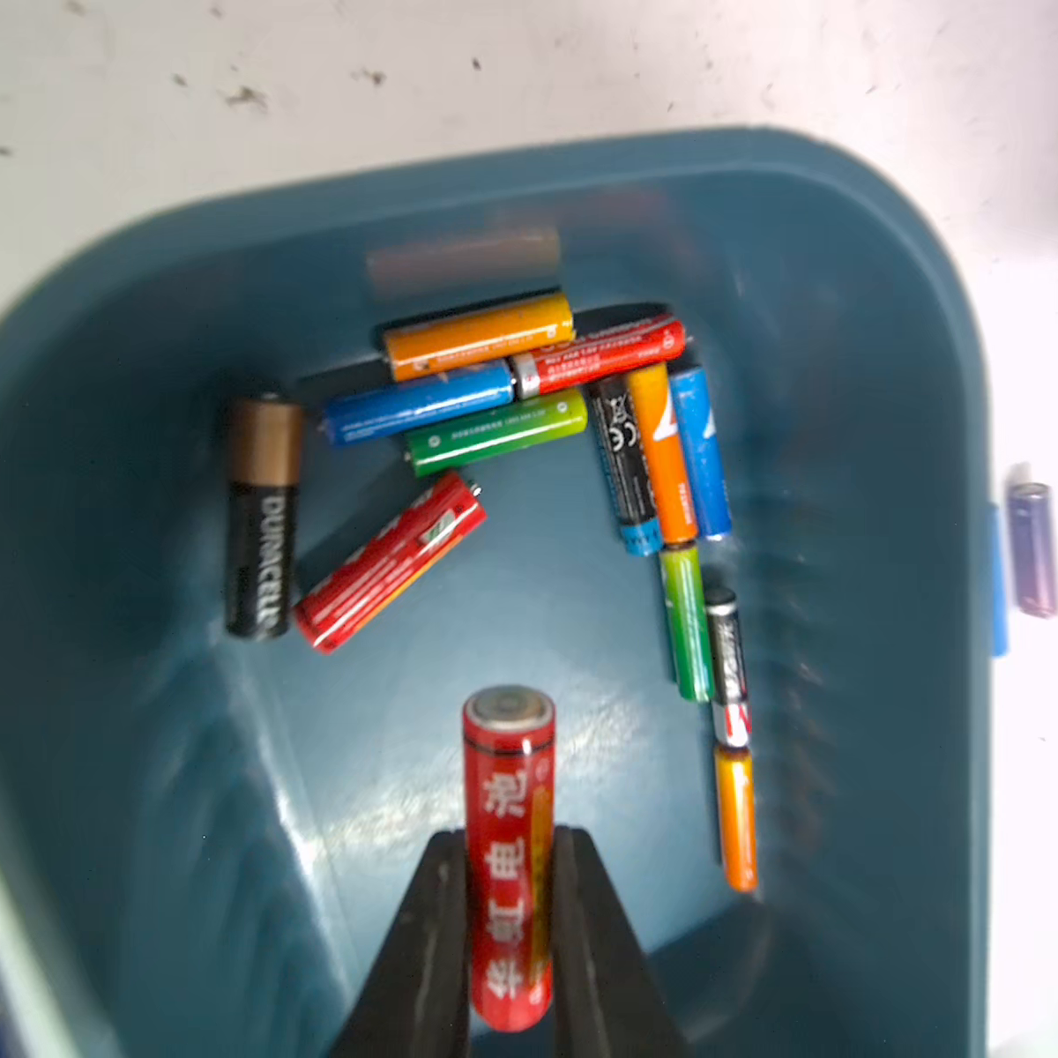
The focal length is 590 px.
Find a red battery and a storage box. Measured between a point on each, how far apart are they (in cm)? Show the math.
Red battery: at (507, 778), depth ≈ 8.0 cm
Storage box: at (47, 567), depth ≈ 8.7 cm
Difference in the image plane ≈ 7.3 cm
Depth difference = 8.7 − 8.0 = 0.7 cm
Straight-line distance = √(difference in the image plane² + depth difference²) = √(7.3² + 0.7²) = 7.3 cm
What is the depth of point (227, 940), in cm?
12.3
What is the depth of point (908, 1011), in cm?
15.6
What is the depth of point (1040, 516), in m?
0.199
